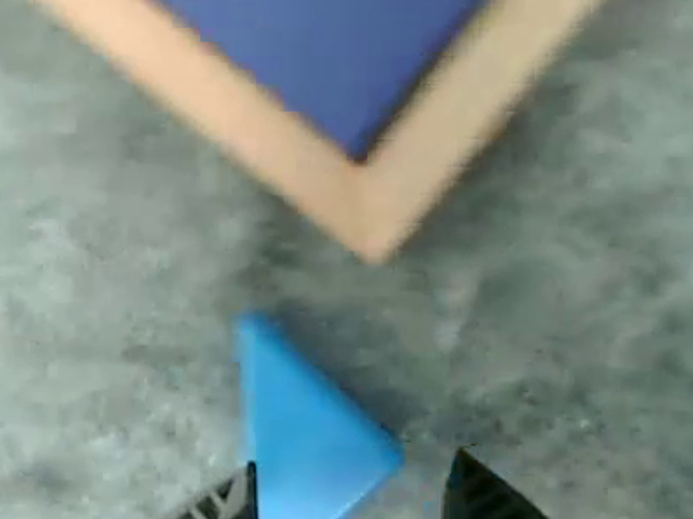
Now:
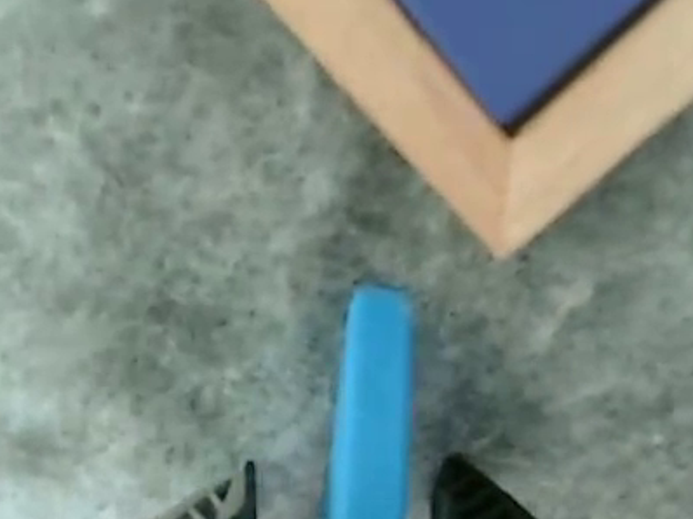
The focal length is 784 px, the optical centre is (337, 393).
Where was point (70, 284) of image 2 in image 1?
[65, 340]
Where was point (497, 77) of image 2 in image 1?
[339, 120]
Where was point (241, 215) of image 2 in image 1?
[183, 266]
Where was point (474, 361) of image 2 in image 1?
[393, 365]
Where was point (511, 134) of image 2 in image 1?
[360, 164]
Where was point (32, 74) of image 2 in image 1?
[20, 182]
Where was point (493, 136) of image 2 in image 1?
[345, 167]
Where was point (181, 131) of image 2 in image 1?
[129, 207]
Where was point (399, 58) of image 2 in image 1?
[262, 118]
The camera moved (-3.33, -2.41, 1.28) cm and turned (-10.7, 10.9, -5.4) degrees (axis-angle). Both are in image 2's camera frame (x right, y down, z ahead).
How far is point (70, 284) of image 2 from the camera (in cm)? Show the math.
Match in image 1: (65, 340)
Lens distortion: small
Corrected for the turn = (65, 340) rotated by (10.7, -10.9, 5.4) degrees = (-116, 140)
Parallax in x = -116 - 70 = -186 px
Pixels from centre = -116 - 337 = -453 px
Depth = (focal length * move right - pixels from centre * move ahead) / parallax = (784 * (-3.33) - (-453) * 1.28) / (-186) = (-2610.72 - (-579.84)) / (-186) = -2030.88 / (-186) = 10.9 cm
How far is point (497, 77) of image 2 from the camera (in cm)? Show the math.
Match in image 1: (339, 120)
Lens distortion: small
Corrected for the turn = (339, 120) rotated by (10.7, -10.9, 5.4) degrees = (217, -70)
Parallax in x = 217 - 497 = -280 px
Pixels from centre = 217 - 337 = -120 px
Depth = (focal length * move right - pixels from centre * move ahead) / parallax = (784 * (-3.33) - (-120) * 1.28) / (-280) = (-2610.72 - (-153.6)) / (-280) = -2457.12 / (-280) = 8.8 cm
